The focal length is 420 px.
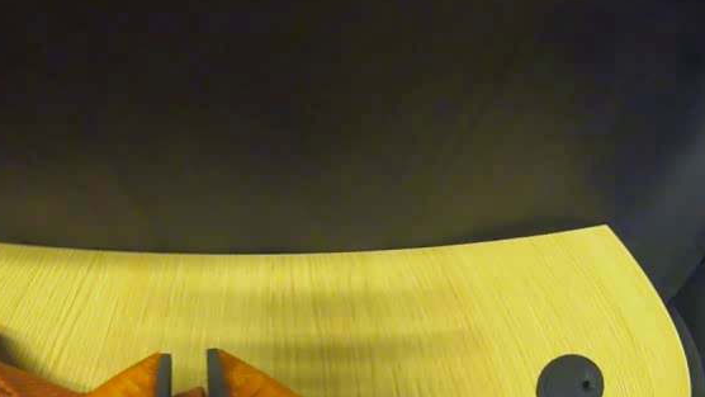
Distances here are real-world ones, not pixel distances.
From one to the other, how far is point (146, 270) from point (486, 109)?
0.777 feet

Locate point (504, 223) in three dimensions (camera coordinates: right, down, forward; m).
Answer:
(0.123, 0.023, 0.308)

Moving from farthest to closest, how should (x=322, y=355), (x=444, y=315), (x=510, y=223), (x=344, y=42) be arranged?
(x=510, y=223) > (x=444, y=315) > (x=322, y=355) > (x=344, y=42)

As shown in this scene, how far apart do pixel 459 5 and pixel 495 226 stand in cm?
19.6

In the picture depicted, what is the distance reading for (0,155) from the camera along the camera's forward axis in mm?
154

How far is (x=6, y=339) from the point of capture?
16.4 centimetres

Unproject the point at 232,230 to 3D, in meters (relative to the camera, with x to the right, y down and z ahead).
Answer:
(-0.073, 0.023, 0.243)

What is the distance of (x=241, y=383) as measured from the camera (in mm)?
113

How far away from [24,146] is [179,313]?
143 mm

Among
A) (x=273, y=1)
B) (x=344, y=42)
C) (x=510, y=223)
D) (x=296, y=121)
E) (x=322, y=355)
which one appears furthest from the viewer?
(x=510, y=223)

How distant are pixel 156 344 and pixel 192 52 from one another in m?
0.178

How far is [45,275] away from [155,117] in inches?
6.31

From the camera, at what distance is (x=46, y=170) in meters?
0.171

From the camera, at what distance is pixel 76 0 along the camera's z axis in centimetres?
11.2

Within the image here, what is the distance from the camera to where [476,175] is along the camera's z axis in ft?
0.833

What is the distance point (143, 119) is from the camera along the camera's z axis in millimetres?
164

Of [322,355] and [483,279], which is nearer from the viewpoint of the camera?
[322,355]

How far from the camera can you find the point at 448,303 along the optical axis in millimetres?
266

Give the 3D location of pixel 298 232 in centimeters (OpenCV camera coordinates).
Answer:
(-3.4, 2.5, 25.8)

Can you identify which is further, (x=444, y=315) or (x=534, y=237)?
(x=534, y=237)

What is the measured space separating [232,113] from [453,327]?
0.654 ft

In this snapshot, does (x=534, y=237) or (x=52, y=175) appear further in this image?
(x=534, y=237)

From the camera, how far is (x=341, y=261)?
282 millimetres
